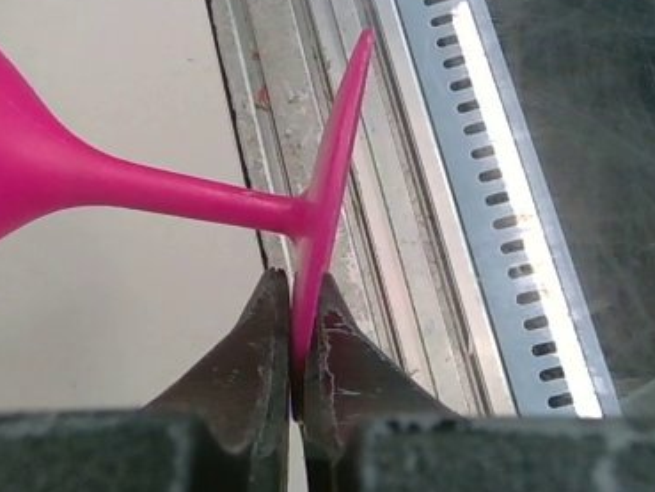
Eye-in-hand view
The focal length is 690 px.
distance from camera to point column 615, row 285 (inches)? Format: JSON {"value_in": 11.5}
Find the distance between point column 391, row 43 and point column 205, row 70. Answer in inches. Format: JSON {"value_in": 3.7}
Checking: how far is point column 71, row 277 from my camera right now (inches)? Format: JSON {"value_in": 13.1}
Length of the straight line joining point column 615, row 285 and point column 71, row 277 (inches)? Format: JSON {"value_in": 9.7}
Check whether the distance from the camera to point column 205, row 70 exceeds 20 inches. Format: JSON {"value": false}
